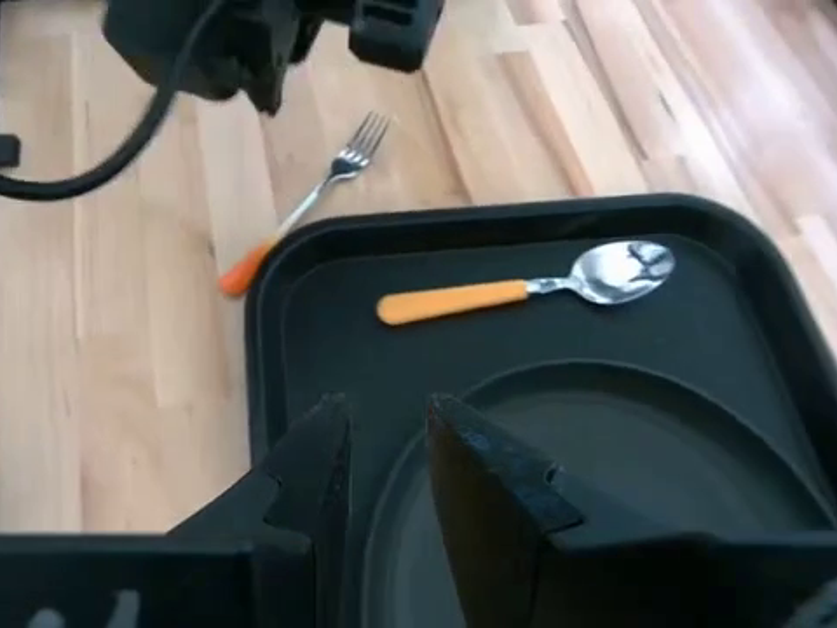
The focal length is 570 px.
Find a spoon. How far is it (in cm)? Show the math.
Position in the image: (621, 269)
Opposite edges: (399, 324), (674, 259)
Size in the image = sqrt((674 - 399)^2 + (324 - 259)^2) = 283 px
Actual size ≈ 18.7 cm
Depth = focal length * actual size / size in the image = 570 * 18.7 / 283 = 37.7 cm
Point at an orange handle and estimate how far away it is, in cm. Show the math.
Position in the image: (428, 304)
Opposite edges: (377, 311), (525, 293)
Size in the image = sqrt((525 - 377)^2 + (311 - 293)^2) = 149 px
Actual size ≈ 9.9 cm
Depth = focal length * actual size / size in the image = 570 * 9.9 / 149 = 37.9 cm
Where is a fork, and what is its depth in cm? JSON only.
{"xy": [351, 163], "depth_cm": 41.9}
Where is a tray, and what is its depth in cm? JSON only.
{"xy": [719, 332], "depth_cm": 37.0}
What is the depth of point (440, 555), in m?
0.308
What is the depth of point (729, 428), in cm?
32.0
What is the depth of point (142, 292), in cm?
37.3
